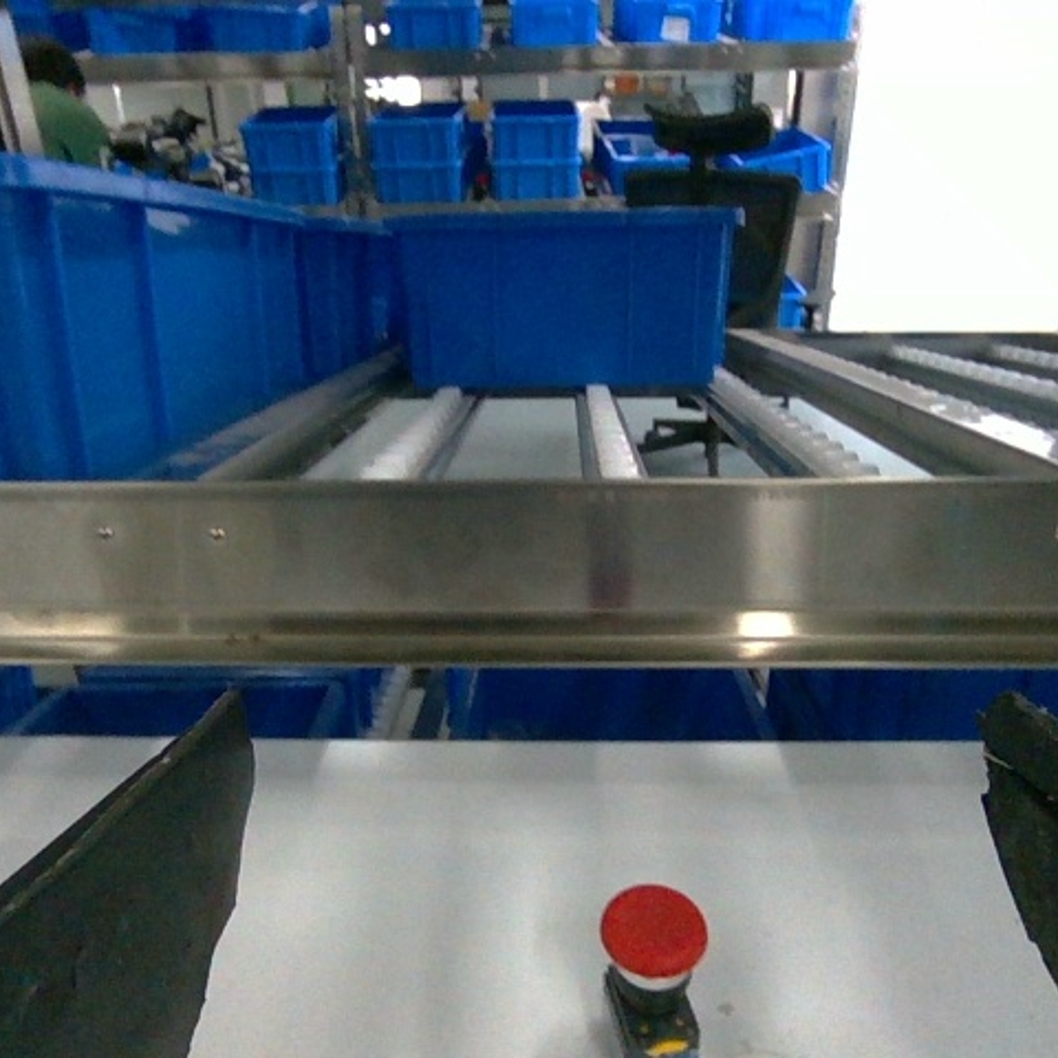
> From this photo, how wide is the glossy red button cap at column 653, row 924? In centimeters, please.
It measures about 3.7 cm.
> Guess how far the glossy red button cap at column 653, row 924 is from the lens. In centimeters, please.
I'd estimate 31.7 cm.
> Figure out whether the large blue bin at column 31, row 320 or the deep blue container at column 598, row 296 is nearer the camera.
The large blue bin, it seems.
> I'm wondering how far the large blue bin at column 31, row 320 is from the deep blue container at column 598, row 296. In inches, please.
That's roughly 22.3 in.
